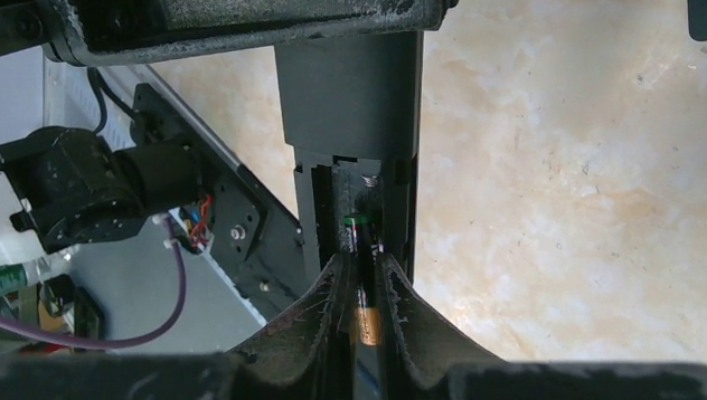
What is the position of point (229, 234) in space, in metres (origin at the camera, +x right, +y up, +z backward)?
(-0.112, -0.031, -0.448)

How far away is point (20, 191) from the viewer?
34.2 centimetres

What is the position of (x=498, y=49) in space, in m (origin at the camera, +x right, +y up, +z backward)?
(0.077, 0.079, -0.250)

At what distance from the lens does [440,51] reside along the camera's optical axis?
0.894 feet

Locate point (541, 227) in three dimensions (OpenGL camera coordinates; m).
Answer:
(0.104, -0.015, -0.262)

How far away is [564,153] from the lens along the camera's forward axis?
24.3cm

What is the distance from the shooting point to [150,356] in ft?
0.116

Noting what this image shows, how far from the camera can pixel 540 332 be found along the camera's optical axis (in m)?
0.282

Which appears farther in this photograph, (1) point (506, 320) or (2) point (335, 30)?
(1) point (506, 320)

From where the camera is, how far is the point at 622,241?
23.7 cm

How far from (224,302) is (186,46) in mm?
426

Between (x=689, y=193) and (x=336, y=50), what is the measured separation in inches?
7.34

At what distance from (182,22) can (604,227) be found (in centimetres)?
21.8

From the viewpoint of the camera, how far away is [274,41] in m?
0.107

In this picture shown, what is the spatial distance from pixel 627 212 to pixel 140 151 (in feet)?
1.212

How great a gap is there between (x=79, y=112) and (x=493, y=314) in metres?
0.542

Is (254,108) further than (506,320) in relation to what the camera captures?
Yes

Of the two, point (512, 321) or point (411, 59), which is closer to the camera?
point (411, 59)

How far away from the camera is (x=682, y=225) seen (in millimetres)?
217

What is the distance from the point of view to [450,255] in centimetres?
30.9

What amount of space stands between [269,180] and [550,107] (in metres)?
0.239

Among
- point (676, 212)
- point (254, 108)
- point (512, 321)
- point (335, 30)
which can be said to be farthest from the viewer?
point (254, 108)

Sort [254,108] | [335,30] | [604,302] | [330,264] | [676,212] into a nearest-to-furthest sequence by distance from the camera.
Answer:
1. [335,30]
2. [330,264]
3. [676,212]
4. [604,302]
5. [254,108]
